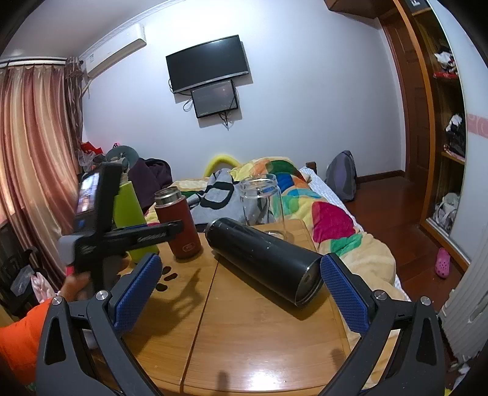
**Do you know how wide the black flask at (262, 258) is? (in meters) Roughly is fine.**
0.06

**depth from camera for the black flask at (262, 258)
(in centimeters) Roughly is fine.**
21

